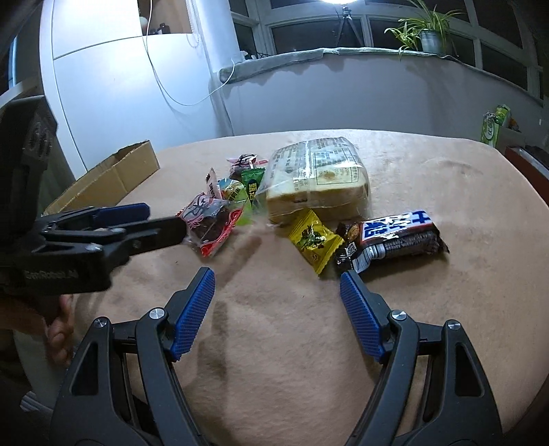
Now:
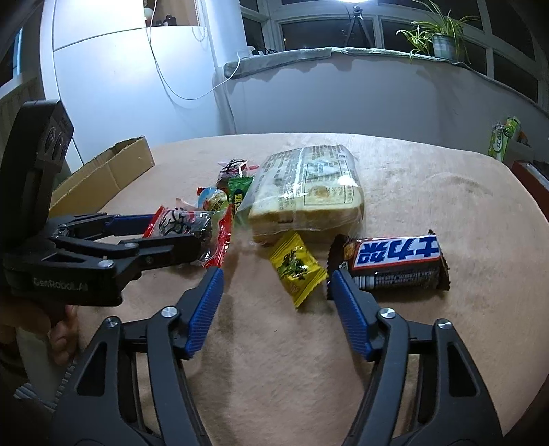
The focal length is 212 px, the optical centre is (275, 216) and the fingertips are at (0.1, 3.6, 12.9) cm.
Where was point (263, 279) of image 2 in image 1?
[284, 253]
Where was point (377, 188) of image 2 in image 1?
[377, 173]
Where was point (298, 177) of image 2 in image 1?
[308, 163]
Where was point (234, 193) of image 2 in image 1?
[248, 183]
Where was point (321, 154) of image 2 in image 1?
[325, 145]
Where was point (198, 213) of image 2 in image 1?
[215, 200]
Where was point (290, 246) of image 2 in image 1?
[306, 223]
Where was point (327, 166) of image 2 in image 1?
[333, 153]
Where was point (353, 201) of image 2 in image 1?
[358, 180]
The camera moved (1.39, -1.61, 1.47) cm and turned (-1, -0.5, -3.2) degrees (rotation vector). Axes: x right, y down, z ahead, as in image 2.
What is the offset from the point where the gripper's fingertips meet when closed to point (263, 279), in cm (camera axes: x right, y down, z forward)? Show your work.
In image 1: (284, 253)
Lens distortion: small
Corrected for the turn = (284, 253) rotated by (1, 0.5, 3.2) degrees = (284, 250)
Parallax in y = 250 - 279 = -29 px
Pixels from centre = 250 - 216 = 34 px
Depth = (focal length * move down - pixels from centre * move ahead) / parallax = (212 * (-1.61) - 34 * 1.47) / (-29) = (-341.32 - 49.98) / (-29) = -391.3 / (-29) = 13.5 cm
Right of the camera = (x - centre x) * depth / focal length = (263 - 275) * 13.5 / 212 = -0.8 cm
Down from the camera = (y - centre y) * depth / focal length = (279 - 216) * 13.5 / 212 = 4.0 cm
Offset = (right, down, depth) - fingertips = (-0.8, 4.0, 13.5) - (0.1, 3.6, 12.9) = (-0.9, 0.4, 0.6) cm
Between the fingers? yes
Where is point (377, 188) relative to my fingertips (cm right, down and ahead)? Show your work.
In image 1: (377, 173)
Lens distortion: too large to triangulate
Estimated depth ≈ 19.4 cm
Right of the camera ≈ 10.3 cm
Down from the camera ≈ -2.9 cm
Offset = (right, down, depth) - fingertips = (10.3, -2.9, 19.4) - (0.1, 3.6, 12.9) = (10.2, -6.5, 6.5) cm
Between the fingers? no
